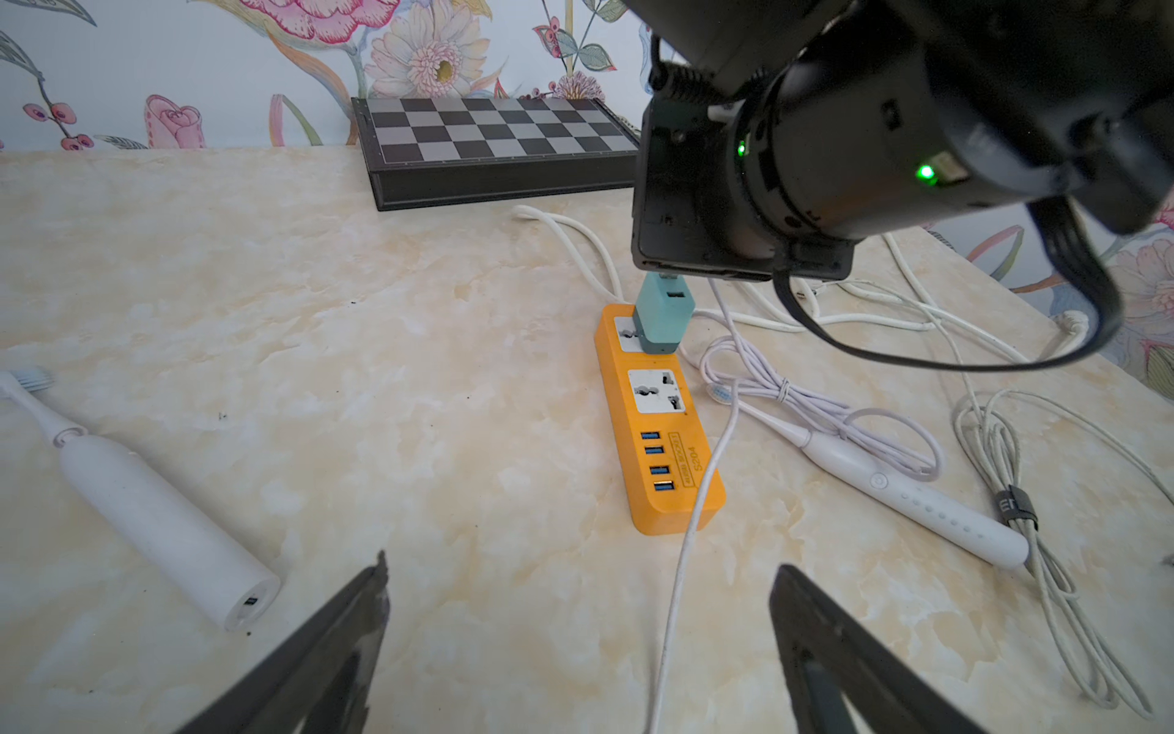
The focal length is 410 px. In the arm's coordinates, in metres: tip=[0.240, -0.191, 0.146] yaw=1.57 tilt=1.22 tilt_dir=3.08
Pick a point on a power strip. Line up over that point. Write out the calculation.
Power strip: pixel (661, 444)
Going straight down, the gripper lands at: (533, 678)
Gap right in the image ≈ 0.067 m
Gap up in the image ≈ 0.105 m
Image right, in the arm's axes = (cos(yaw), sin(yaw)) = (cos(1.57), sin(1.57)) = (0.001, 1.000)
Image up, in the arm's axes = (-sin(yaw), cos(yaw)) = (-1.000, 0.001)
Move = gap right × image right + gap up × image up = 0.067 × (0.001, 1.000) + 0.105 × (-1.000, 0.001) = (-0.105, 0.067) m
Goal = tip + move = (0.240, -0.191) + (-0.105, 0.067) = (0.135, -0.124) m
Distance to move = √((-0.105)² + 0.067²) = 0.125 m
Lined up already (within 0.02 m)? 0.125 ≥ 0.02, so no
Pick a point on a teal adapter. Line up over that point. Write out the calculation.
Teal adapter: pixel (661, 319)
Going straight down, the gripper lands at: (533, 678)
Gap right in the image ≈ 0.067 m
Gap up in the image ≈ 0.176 m
Image right, in the arm's axes = (cos(yaw), sin(yaw)) = (cos(1.57), sin(1.57)) = (0.001, 1.000)
Image up, in the arm's axes = (-sin(yaw), cos(yaw)) = (-1.000, 0.001)
Move = gap right × image right + gap up × image up = 0.067 × (0.001, 1.000) + 0.176 × (-1.000, 0.001) = (-0.176, 0.067) m
Goal = tip + move = (0.240, -0.191) + (-0.176, 0.067) = (0.064, -0.124) m
Distance to move = √((-0.176)² + 0.067²) = 0.188 m
Lined up already (within 0.02 m)? 0.188 ≥ 0.02, so no
